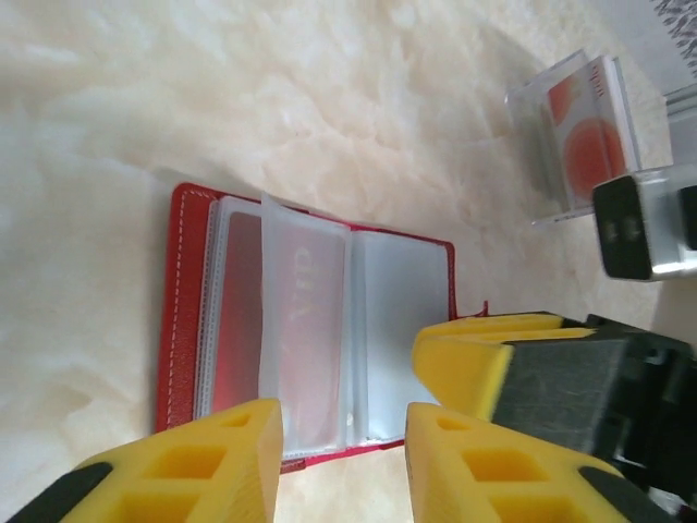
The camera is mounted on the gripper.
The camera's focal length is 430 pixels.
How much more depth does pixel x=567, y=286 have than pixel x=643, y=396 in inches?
8.3in behind.
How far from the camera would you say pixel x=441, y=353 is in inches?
6.1in, roughly.
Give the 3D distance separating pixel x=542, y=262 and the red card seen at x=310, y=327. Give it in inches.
About 9.0in.
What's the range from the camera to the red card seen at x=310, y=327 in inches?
Close to 6.8in.
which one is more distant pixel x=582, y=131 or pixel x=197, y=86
I think pixel x=582, y=131.
